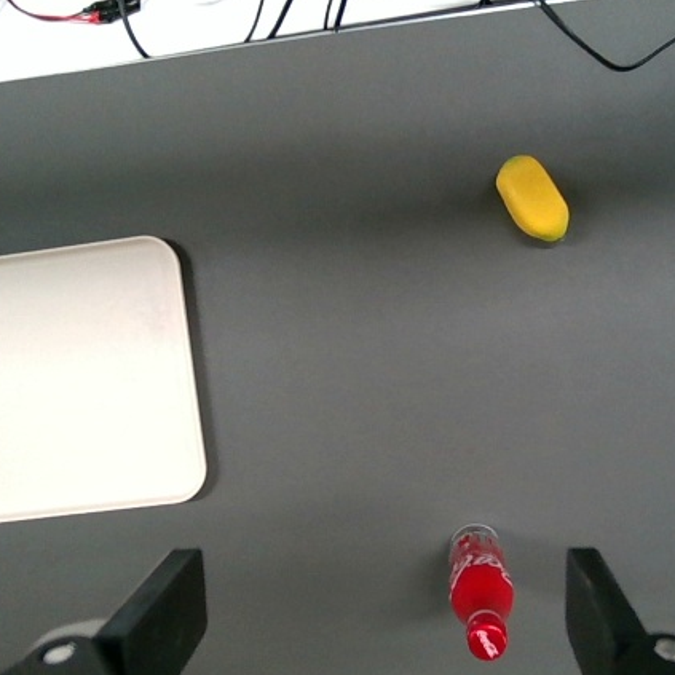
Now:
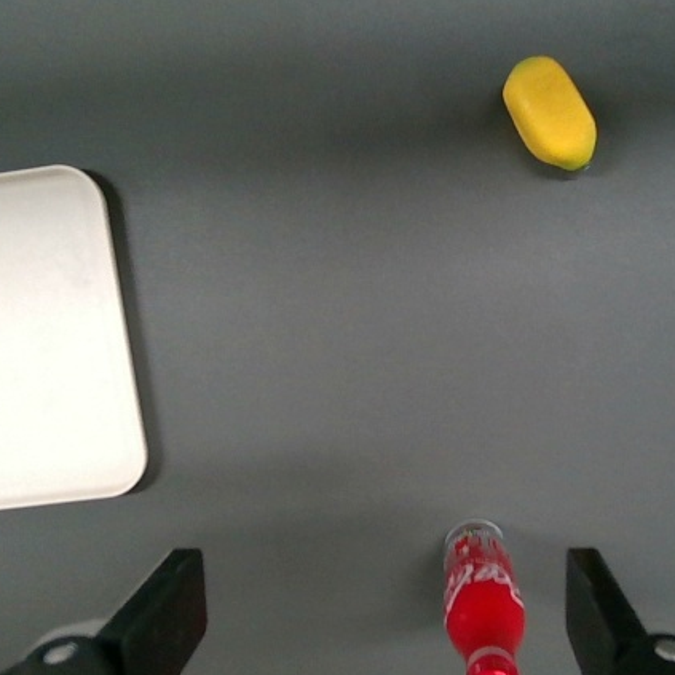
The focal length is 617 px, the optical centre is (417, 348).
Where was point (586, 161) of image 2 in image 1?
[561, 235]
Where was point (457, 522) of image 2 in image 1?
[460, 526]
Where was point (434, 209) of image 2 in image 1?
[442, 271]
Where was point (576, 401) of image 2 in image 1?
[557, 425]
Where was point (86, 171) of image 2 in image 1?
[166, 240]
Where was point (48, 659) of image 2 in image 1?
on the gripper
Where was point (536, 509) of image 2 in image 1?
[525, 515]
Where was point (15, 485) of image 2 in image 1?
[96, 494]
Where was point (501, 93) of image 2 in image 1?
[494, 182]
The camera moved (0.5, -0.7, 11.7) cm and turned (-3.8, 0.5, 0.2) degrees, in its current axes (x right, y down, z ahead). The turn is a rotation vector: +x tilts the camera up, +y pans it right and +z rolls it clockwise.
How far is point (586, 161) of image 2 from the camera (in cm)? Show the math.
Same point in image 1: (561, 235)
Lens distortion: small
Without the rotation = (561, 235) rotated by (3.8, -0.5, -0.2) degrees = (557, 192)
Parallax in y = 192 - 161 = 31 px
Pixels from centre = 192 - 348 = -156 px
Depth = (focal length · move down - pixels from centre · move ahead) / parallax = (617 · (-0.7) - (-156) · 11.7) / 31 = (-431.9 - (-1825.2)) / 31 = 1393.3 / 31 = 44.9 cm
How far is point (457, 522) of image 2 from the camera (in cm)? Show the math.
Same point in image 1: (460, 526)
Lens distortion: small
Without the rotation = (460, 526) rotated by (3.8, -0.5, -0.2) degrees = (454, 482)
Parallax in y = 482 - 522 = -40 px
Pixels from centre = 482 - 348 = 134 px
Depth = (focal length · move down - pixels from centre · move ahead) / parallax = (617 · (-0.7) - 134 · 11.7) / (-40) = (-431.9 - 1567.8) / (-40) = -1999.7 / (-40) = 50.0 cm
